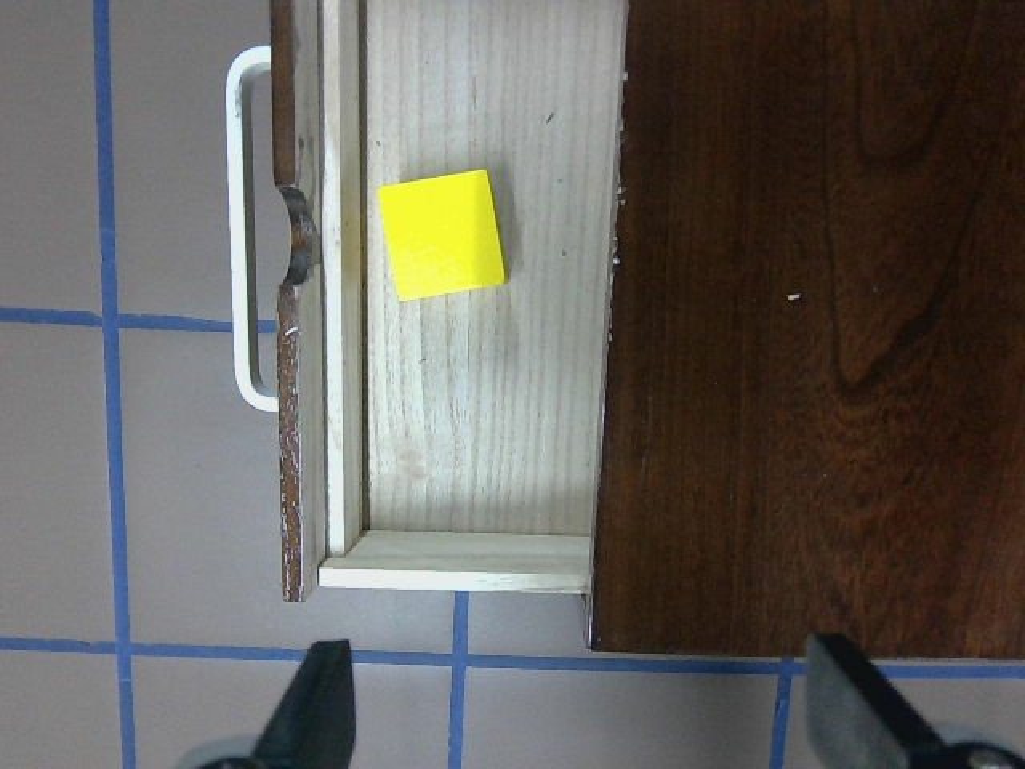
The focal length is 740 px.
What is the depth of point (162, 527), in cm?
52.5
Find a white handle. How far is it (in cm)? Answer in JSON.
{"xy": [250, 63], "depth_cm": 33.2}
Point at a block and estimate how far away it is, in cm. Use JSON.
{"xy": [442, 241], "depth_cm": 32.6}
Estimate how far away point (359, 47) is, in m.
0.358
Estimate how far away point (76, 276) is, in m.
0.496
